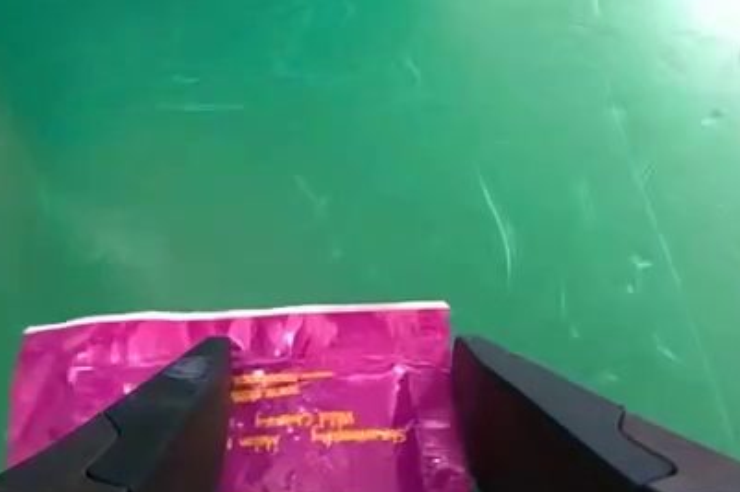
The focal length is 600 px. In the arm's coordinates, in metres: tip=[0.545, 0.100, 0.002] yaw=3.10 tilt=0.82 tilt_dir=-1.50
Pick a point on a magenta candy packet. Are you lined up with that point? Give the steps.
Magenta candy packet: at (331, 345)
Going straight down, the gripper lands at: (356, 370)
Error right in the image ~ -0.005 m
Error up in the image ~ 0.004 m
Image right, in the arm's axes = (cos(yaw), sin(yaw)) = (cos(3.10), sin(3.10)) = (-0.999, 0.042)
Image up, in the arm's axes = (-sin(yaw), cos(yaw)) = (-0.042, -0.999)
Move = error right * image right + error up * image up = -0.005 * (-0.999, 0.042) + 0.004 * (-0.042, -0.999) = (0.005, -0.004) m
Goal = tip + move = (0.545, 0.100) + (0.005, -0.004) = (0.550, 0.096) m
Distance to move = sqrt(0.005**2 + (-0.004)**2) = 0.006 m
Lined up (within 0.02 m)? 0.006 < 0.02, so yes
